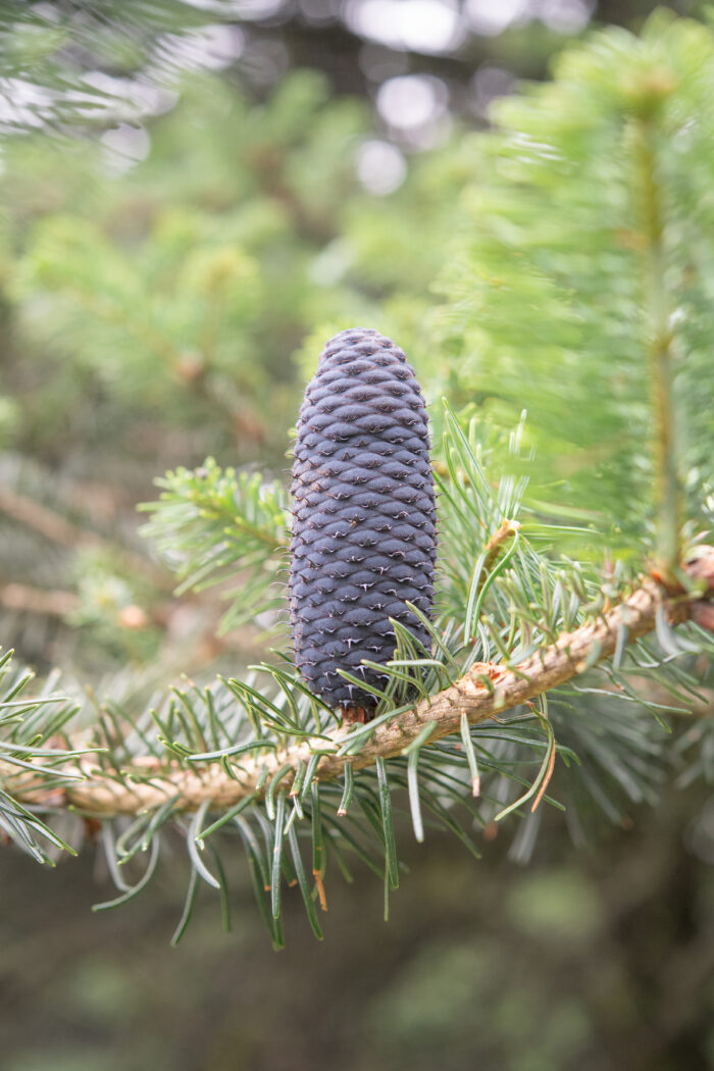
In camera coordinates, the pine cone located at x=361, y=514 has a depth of 32 cm.
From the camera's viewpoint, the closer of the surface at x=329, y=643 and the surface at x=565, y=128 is the surface at x=565, y=128.
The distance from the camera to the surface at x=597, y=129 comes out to 24 cm.
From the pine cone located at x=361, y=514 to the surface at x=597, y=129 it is 12 cm.
